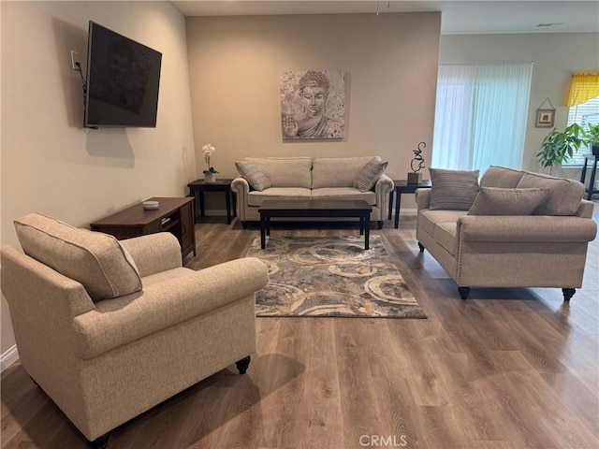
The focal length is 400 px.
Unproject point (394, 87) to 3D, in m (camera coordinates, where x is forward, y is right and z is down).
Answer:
(5.64, 1.34, -1.94)

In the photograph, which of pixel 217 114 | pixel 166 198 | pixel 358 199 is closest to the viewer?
pixel 166 198

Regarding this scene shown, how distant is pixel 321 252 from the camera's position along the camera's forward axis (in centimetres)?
420

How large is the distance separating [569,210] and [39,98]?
3661 millimetres

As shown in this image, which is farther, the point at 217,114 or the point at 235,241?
the point at 217,114

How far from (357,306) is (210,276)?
1460 millimetres

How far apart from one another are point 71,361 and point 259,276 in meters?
0.85

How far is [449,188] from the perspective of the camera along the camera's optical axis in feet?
12.7

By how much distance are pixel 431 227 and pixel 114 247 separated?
2839mm

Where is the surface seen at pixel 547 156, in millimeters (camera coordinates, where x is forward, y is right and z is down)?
(6812, 4247, -1160)

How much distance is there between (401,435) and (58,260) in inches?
63.2

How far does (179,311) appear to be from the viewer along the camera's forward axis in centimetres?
167

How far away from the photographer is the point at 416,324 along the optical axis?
8.86 ft

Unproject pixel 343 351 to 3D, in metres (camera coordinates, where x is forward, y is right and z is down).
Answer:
(2.38, 0.26, 0.76)

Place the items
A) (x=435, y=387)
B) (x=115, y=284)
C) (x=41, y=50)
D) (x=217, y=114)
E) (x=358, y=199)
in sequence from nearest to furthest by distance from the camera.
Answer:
(x=115, y=284) → (x=435, y=387) → (x=41, y=50) → (x=358, y=199) → (x=217, y=114)

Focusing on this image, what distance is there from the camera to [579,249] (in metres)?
2.88

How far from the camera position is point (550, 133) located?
22.7ft

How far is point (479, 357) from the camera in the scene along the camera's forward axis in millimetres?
2301

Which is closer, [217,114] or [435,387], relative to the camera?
[435,387]

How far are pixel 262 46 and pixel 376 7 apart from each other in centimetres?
160

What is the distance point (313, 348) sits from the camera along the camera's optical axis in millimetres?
2414

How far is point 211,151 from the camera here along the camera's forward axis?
556cm

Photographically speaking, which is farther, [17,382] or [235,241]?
[235,241]
